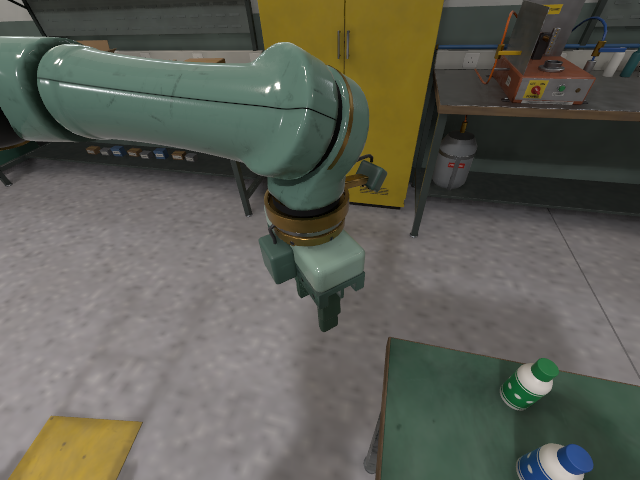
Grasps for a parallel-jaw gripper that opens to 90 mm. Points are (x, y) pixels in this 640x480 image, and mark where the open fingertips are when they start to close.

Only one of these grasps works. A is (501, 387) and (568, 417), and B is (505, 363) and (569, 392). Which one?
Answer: B

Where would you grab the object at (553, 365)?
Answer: [[513, 359], [557, 399]]

